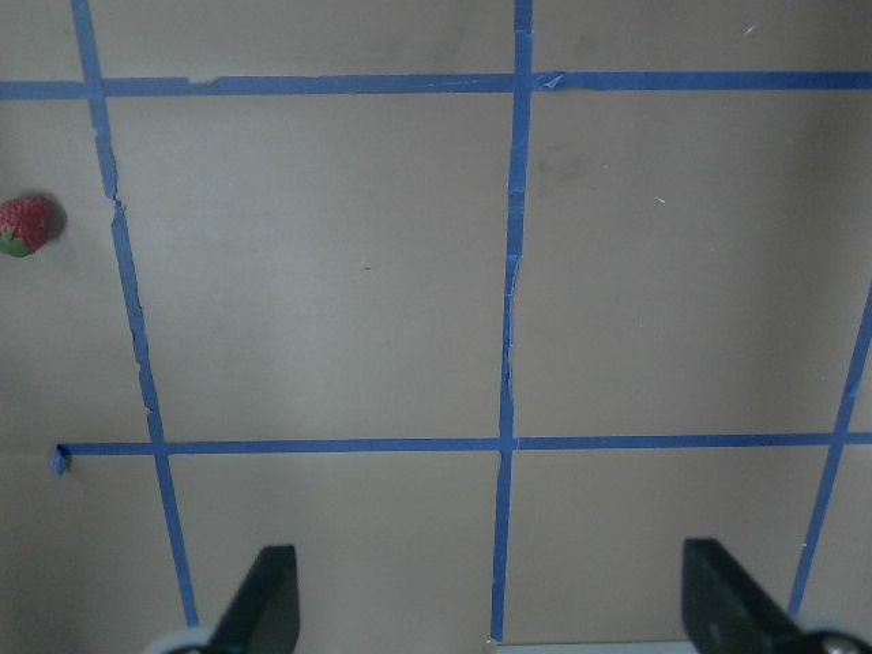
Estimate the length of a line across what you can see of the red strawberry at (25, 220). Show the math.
True size ~ 3.4 cm
Edge pixels: (25, 198), (25, 255)
Size in the image = 255 - 198 = 57 px
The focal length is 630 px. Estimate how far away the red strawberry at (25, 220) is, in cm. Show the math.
Depth = focal length * true size / size in the image = 630 * 3.4 / 57 = 37.6 cm
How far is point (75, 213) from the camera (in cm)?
38.3
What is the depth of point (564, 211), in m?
0.388
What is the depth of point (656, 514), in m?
0.472
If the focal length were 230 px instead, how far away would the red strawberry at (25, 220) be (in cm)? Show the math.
Depth = focal length * true size / size in the image = 230 * 3.4 / 57 = 13.7 cm
